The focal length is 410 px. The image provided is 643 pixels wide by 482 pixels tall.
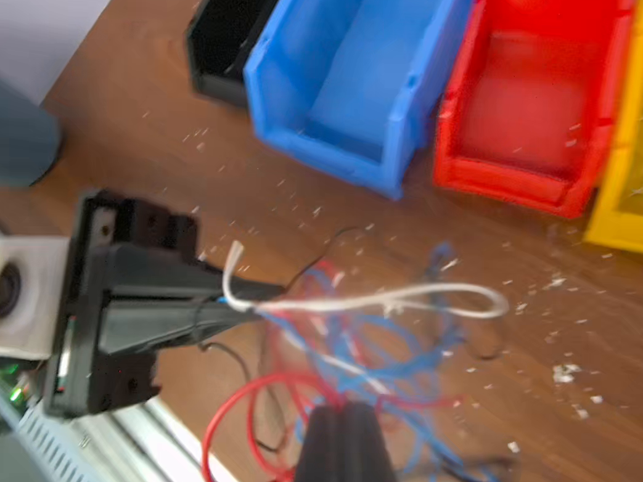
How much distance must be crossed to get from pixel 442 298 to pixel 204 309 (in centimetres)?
24.9

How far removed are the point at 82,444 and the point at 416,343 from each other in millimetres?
356

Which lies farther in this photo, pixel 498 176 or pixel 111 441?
pixel 111 441

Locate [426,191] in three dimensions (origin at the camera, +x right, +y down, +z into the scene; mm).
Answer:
(104, -47, 404)

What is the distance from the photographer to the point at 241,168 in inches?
18.47

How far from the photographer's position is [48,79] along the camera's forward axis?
2.097ft

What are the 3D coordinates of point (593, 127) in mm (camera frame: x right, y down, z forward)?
(218, -86, 325)

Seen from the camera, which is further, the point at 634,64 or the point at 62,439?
the point at 62,439

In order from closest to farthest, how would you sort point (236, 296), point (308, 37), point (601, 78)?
point (236, 296) → point (601, 78) → point (308, 37)

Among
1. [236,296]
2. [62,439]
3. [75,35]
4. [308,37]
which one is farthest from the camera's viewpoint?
[75,35]

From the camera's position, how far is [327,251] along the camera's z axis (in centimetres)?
41.9

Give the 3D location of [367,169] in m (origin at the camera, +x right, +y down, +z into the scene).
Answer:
(0.041, -0.061, 0.362)

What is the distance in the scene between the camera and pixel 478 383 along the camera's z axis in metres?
0.358

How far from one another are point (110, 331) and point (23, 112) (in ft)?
1.538

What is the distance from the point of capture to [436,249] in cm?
38.9

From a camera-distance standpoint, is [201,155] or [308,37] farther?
[201,155]

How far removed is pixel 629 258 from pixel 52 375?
1.330ft

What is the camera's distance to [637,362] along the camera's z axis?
331 millimetres

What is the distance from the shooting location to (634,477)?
31.9 cm

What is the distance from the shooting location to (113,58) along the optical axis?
570 mm

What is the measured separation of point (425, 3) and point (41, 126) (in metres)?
0.506

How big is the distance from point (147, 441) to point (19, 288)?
0.317 metres

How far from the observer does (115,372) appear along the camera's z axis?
0.649 feet
